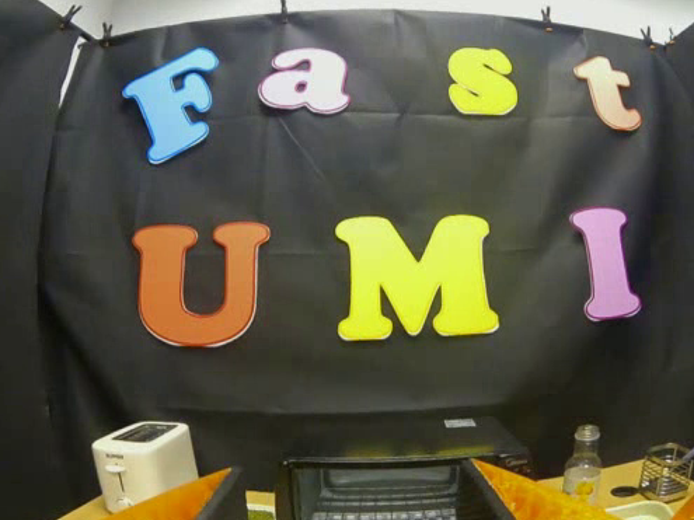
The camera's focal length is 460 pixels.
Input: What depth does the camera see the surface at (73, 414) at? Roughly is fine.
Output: approx. 0.84 m
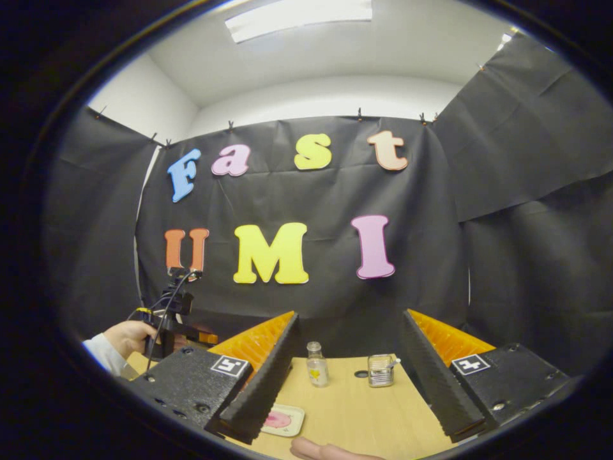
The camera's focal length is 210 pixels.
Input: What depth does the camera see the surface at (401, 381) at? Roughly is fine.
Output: approx. 0.40 m
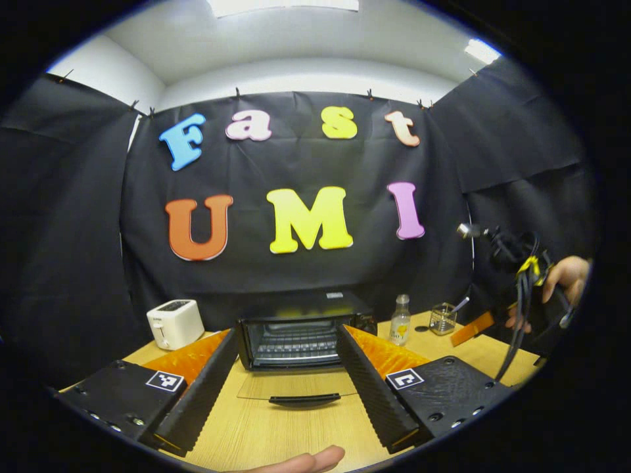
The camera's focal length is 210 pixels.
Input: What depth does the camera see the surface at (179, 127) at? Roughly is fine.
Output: approx. 0.77 m
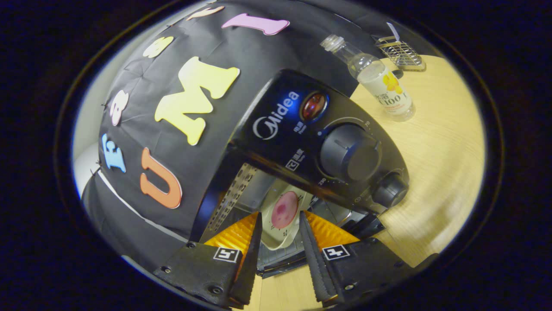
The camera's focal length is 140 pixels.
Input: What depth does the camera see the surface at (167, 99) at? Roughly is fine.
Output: approx. 0.35 m
